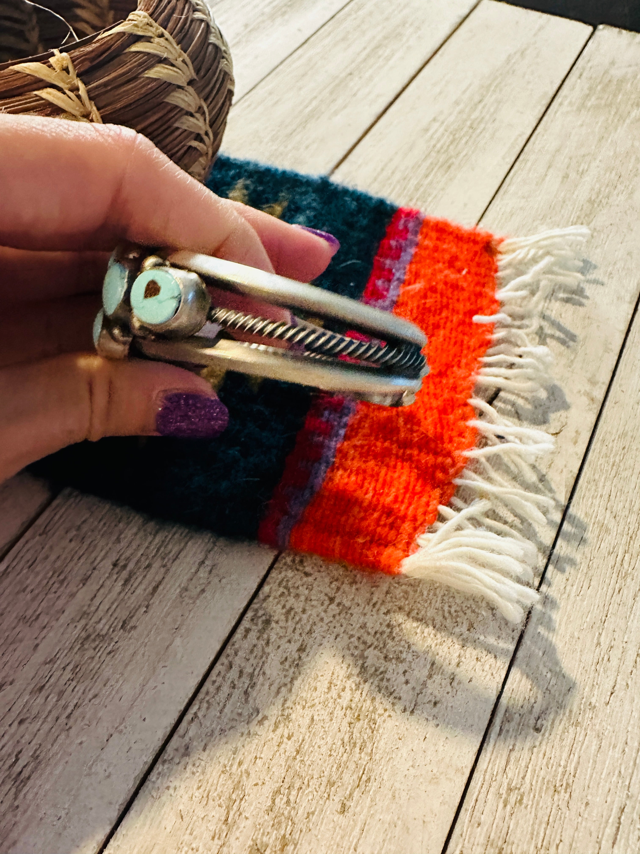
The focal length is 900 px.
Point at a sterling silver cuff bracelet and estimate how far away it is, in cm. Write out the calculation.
Position in the image: (206, 329)
Endpoints: (104, 293), (427, 367)
Size in pixels = √((427 − 104)² + (367 − 293)²) = 331 px
True size ≈ 6.0 cm
Distance from the camera = focal length × true size ÷ size in pixels = 900 × 6.0 ÷ 331 = 16.3 cm
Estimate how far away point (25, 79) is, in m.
0.178
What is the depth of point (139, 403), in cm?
18.2
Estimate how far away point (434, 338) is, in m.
0.223
